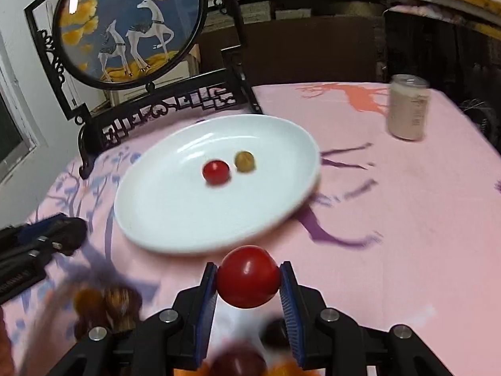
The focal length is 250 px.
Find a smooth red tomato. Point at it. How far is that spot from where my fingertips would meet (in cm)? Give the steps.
Where the fingertips would meet: at (252, 274), depth ~ 12.9 cm
Smooth red tomato: at (248, 277), depth ~ 10.6 cm
Ahead = object depth - fingertip depth = 10.6 - 12.9 = -2.3 cm
Right of the fingertips ~ -0.2 cm
Down from the fingertips ~ -0.5 cm
Total distance = sqrt(ahead**2 + right**2 + down**2) = sqrt((-2.3)**2 + (-0.2)**2 + (-0.5)**2) = 2.4 cm
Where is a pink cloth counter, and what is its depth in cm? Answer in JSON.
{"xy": [433, 233], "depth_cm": 19.1}
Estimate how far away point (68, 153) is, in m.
1.099
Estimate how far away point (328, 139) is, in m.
0.336
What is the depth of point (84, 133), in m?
0.418
